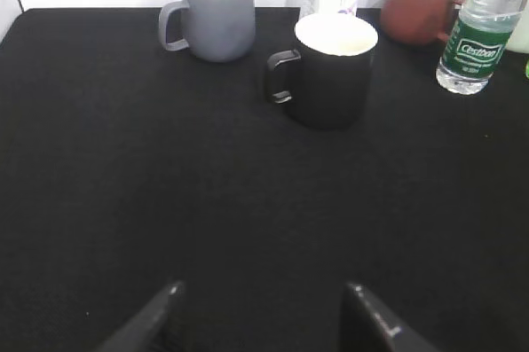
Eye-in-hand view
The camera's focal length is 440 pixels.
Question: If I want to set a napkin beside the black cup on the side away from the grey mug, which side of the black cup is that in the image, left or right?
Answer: Right

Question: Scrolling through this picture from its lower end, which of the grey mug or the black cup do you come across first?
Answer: The black cup

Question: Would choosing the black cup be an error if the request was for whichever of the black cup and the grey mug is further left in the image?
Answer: Yes

